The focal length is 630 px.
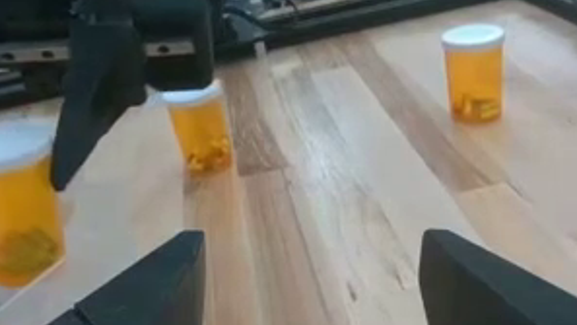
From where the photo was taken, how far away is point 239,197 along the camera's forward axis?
0.458m

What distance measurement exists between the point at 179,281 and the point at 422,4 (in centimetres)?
72.7

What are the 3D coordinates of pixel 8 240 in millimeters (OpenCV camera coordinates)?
(-129, 36, 285)

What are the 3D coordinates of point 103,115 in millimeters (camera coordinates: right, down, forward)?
(-87, -22, 294)

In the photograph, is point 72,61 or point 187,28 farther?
point 187,28

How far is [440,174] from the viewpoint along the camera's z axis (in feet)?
1.443

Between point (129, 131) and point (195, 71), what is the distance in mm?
291

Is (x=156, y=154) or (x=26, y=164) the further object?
(x=156, y=154)

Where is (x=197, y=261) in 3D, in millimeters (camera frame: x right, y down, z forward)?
(-14, 15, 93)

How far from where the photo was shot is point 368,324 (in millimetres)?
326

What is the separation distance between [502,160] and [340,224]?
0.411 feet

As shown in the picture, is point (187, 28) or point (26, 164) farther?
point (187, 28)

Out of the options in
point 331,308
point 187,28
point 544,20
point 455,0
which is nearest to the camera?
point 187,28

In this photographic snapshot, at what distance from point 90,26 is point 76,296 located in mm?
180

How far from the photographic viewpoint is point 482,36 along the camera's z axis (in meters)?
0.474

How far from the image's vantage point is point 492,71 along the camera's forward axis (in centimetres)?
47.7

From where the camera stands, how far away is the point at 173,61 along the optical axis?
1.054 ft

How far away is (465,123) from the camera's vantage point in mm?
500

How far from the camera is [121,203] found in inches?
18.82

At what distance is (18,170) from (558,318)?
0.817ft

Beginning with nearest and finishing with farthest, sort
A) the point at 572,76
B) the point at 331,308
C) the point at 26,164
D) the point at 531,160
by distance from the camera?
the point at 26,164
the point at 331,308
the point at 531,160
the point at 572,76

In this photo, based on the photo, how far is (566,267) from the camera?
0.338 metres

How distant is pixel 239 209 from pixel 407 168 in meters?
0.122
